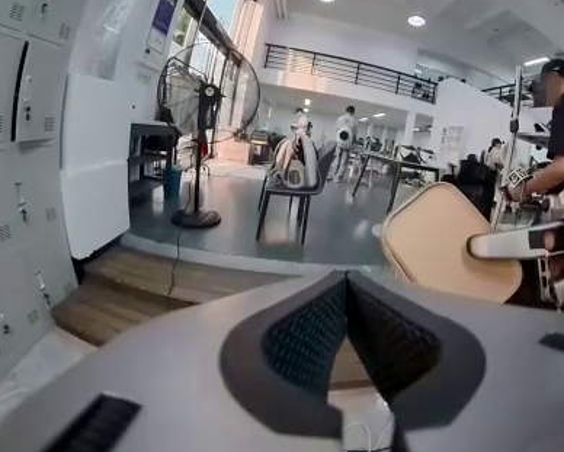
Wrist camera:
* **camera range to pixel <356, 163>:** 434.2 centimeters
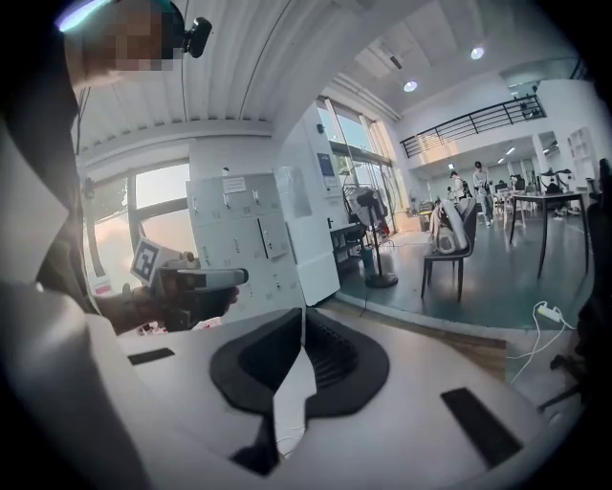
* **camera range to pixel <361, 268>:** 234.0 centimeters
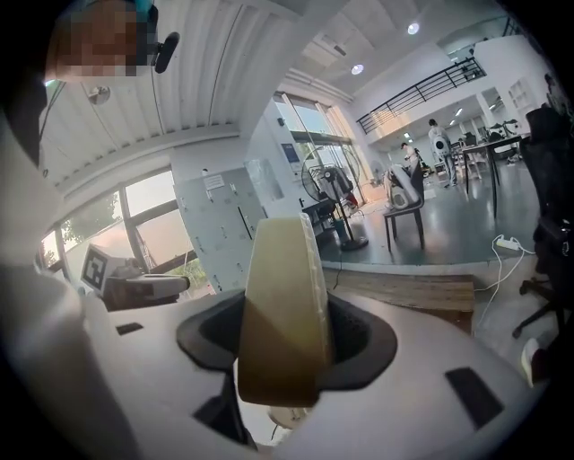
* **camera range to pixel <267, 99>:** 148.9 centimeters
